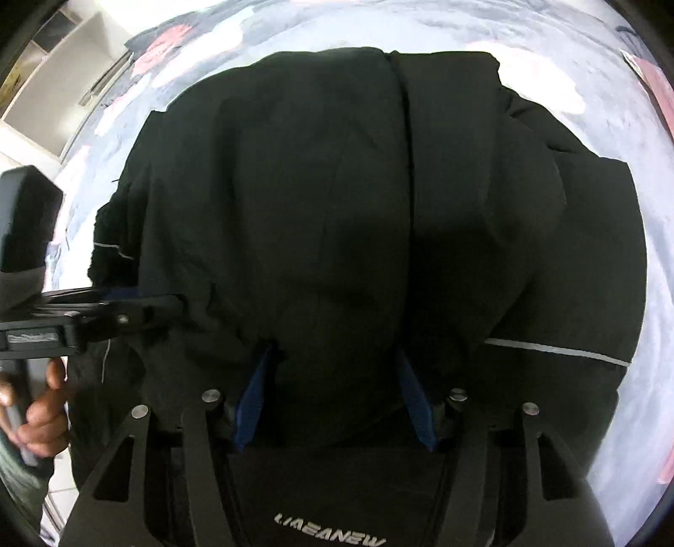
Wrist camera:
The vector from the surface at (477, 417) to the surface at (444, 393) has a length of 1.5 cm.
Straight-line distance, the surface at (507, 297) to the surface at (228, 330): 15.3 cm.
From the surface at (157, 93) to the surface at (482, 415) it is 58.9 cm.
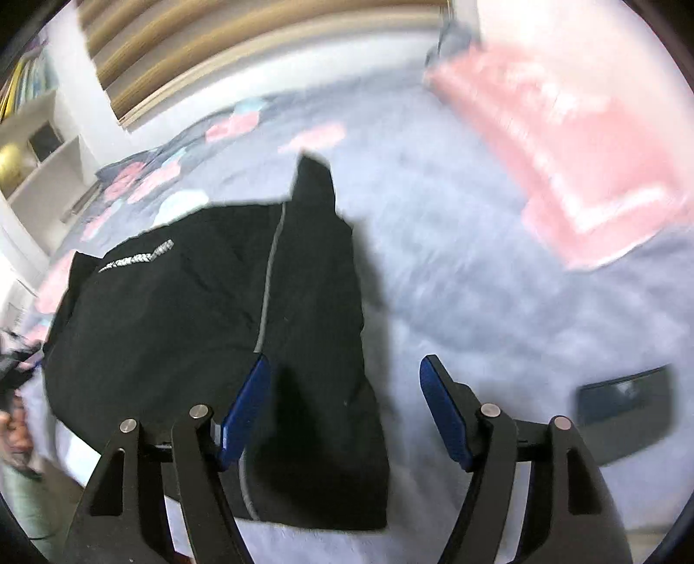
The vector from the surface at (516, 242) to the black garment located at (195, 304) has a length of 33.5 cm.
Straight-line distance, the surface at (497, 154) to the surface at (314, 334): 44.7 cm.
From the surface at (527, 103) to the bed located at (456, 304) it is 41.6 cm.
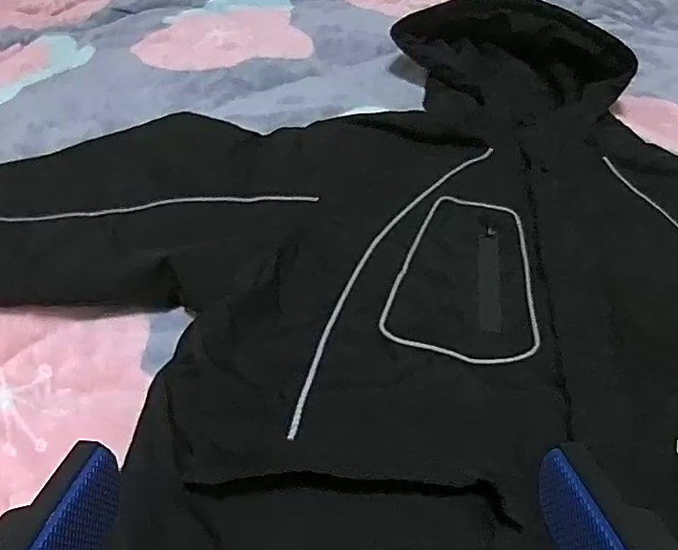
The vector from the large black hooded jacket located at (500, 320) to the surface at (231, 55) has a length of 49.5 cm.
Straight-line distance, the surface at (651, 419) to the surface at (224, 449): 26.2 cm.
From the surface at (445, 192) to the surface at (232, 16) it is 48.7 cm.
